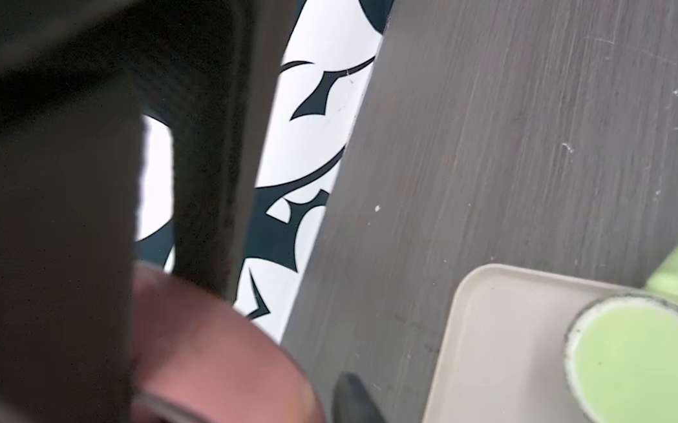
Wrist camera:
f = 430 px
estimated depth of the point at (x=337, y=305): 0.529 metres
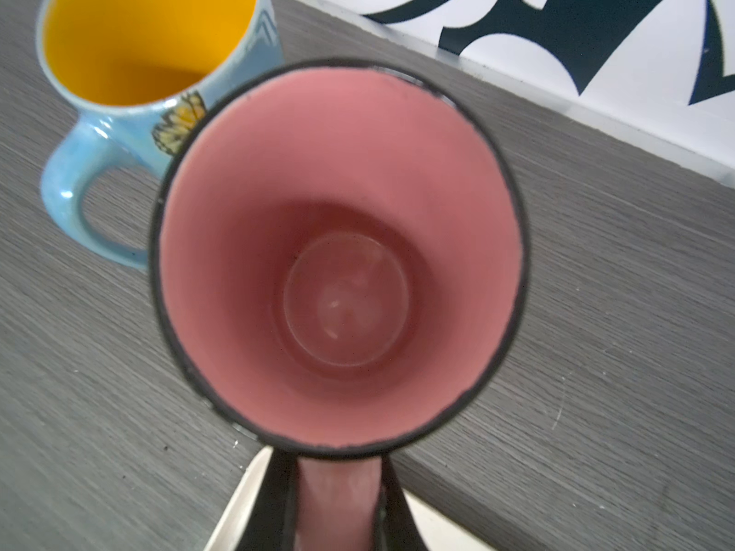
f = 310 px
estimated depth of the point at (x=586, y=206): 0.220 metres
